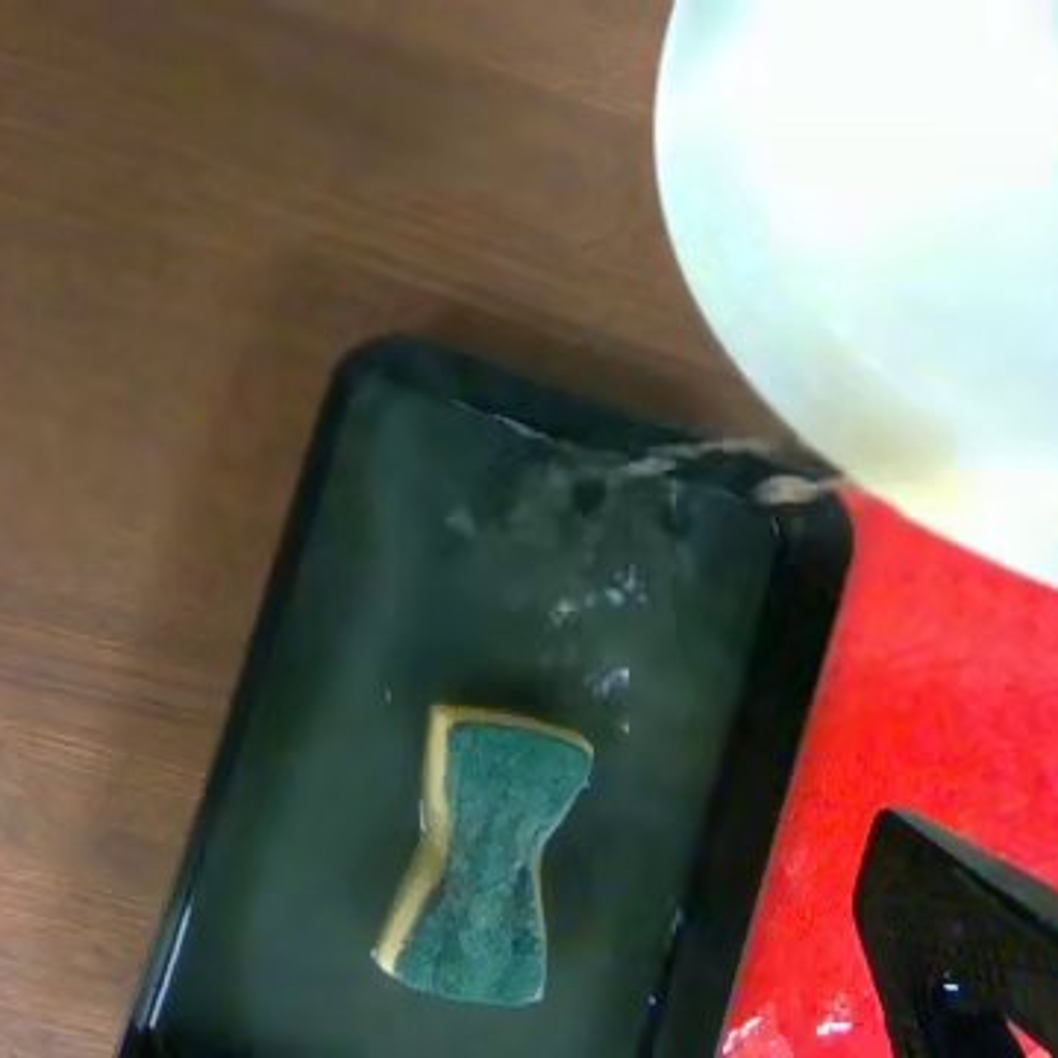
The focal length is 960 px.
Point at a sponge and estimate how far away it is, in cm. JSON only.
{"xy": [483, 853], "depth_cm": 31.5}
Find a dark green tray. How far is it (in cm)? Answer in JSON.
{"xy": [336, 648], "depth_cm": 34.0}
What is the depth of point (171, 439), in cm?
34.2
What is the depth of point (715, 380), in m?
0.369
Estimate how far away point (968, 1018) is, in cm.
8.2
